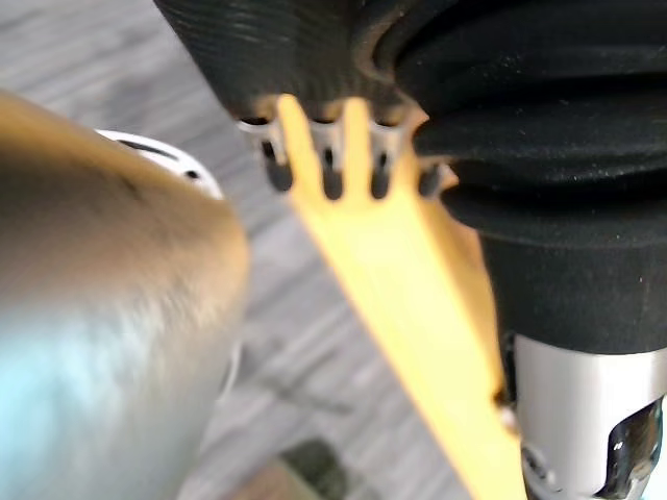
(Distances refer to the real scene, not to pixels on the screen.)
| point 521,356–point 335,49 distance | 10.4 centimetres. |
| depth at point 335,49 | 8.3 centimetres. |
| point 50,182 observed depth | 7.8 centimetres. |
